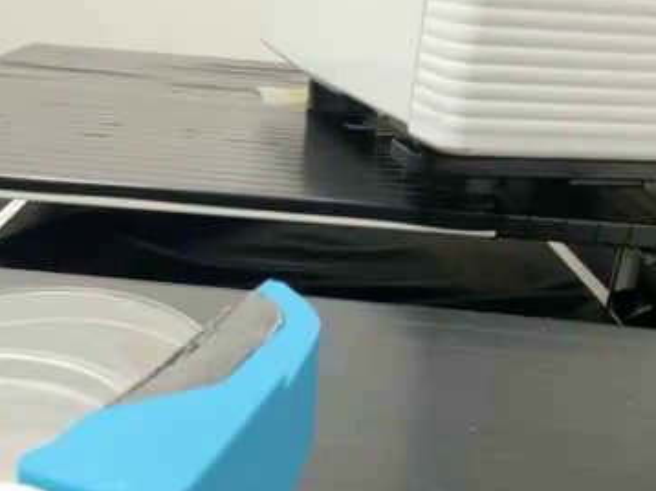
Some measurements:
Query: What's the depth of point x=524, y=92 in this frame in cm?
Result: 35.5 cm.
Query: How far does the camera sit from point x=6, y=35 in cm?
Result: 103.3 cm.
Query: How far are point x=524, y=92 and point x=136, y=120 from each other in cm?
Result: 32.4 cm.
